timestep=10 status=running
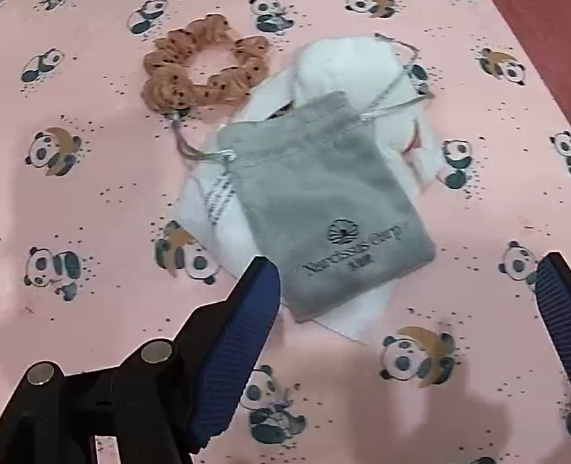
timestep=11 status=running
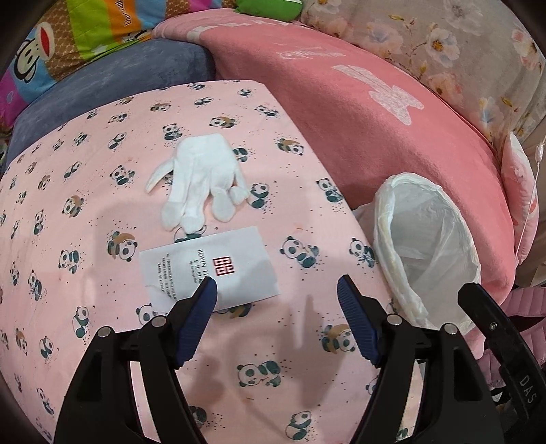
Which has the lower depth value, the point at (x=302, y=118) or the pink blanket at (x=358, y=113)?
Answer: pink blanket at (x=358, y=113)
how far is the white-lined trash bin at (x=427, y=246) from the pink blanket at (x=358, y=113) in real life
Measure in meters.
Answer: 0.287
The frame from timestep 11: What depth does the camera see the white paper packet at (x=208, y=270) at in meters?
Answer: 0.161
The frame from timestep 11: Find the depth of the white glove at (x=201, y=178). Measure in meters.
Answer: 0.189
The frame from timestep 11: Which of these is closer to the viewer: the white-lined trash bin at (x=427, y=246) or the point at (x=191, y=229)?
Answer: point at (x=191, y=229)
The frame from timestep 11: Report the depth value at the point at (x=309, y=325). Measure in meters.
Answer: 0.161
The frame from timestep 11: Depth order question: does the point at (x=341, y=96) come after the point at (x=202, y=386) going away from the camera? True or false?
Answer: True.
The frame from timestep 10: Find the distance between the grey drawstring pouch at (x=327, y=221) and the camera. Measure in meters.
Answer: 0.197
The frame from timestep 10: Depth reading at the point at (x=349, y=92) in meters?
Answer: 0.219
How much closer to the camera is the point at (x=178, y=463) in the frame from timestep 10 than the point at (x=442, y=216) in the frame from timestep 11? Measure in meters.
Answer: 0.231
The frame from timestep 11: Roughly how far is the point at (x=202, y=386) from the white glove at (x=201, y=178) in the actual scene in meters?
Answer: 0.185
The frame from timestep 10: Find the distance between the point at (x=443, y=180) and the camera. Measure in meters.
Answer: 0.222
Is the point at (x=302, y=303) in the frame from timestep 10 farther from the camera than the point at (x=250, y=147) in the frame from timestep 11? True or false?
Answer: False.
